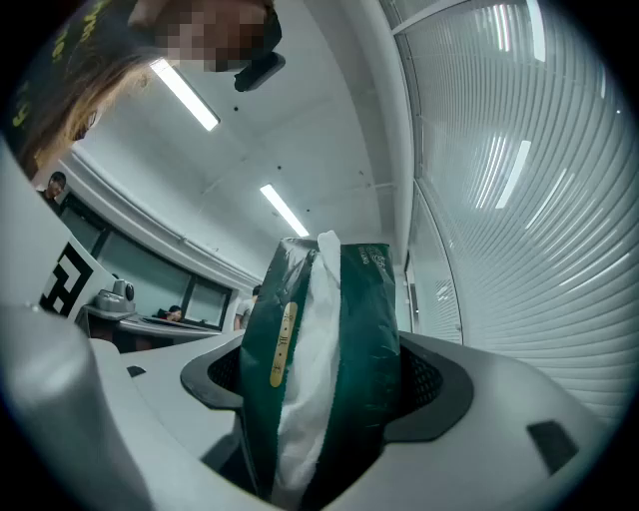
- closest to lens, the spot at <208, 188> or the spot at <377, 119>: the spot at <377, 119>
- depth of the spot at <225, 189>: 2.5 meters
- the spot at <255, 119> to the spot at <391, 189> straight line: 2.4 meters
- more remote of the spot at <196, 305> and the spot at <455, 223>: the spot at <196, 305>
